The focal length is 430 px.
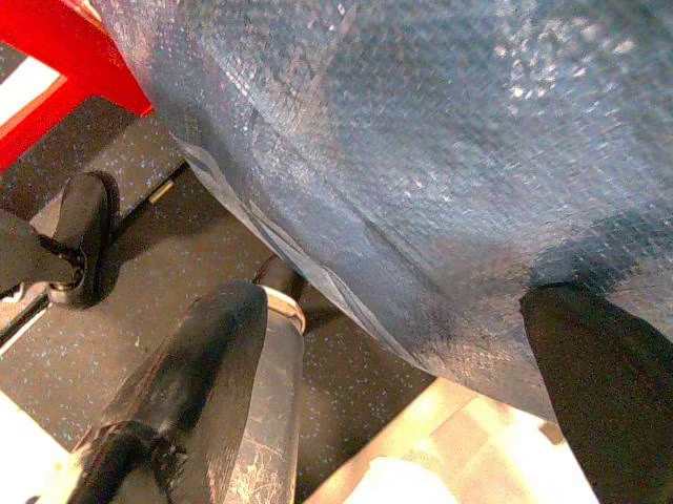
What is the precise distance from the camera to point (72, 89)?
467 millimetres

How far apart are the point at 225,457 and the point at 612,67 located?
85 millimetres

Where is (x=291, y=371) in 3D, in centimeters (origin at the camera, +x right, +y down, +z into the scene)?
(-2.0, 5.6, 19.1)

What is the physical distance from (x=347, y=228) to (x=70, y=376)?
64.1 cm

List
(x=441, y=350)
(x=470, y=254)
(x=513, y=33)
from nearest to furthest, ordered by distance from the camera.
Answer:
(x=513, y=33), (x=470, y=254), (x=441, y=350)

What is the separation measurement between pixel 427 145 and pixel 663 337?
2.09 inches

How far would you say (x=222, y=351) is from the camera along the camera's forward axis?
0.068 m

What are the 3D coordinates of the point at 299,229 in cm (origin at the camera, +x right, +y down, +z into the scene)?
(-1.5, -0.7, 17.2)

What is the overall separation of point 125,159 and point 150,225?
9.7 centimetres

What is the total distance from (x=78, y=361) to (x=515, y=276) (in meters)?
0.673

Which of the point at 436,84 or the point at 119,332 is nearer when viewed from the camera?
the point at 436,84

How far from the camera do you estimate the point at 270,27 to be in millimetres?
92

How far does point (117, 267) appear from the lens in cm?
59.7

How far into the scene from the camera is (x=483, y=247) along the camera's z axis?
0.100 m

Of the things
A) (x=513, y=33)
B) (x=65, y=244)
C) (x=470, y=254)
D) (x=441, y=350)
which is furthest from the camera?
(x=65, y=244)

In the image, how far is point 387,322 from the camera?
0.193 metres

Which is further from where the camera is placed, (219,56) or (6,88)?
(6,88)

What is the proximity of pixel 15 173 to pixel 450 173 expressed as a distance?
69.8 centimetres

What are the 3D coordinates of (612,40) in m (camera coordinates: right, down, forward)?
(0.039, -0.029, 0.060)

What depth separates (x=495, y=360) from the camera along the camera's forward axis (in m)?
0.147

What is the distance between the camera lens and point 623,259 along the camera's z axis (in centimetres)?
8.5

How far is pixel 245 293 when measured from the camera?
0.086 metres

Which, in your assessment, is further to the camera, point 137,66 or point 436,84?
point 137,66
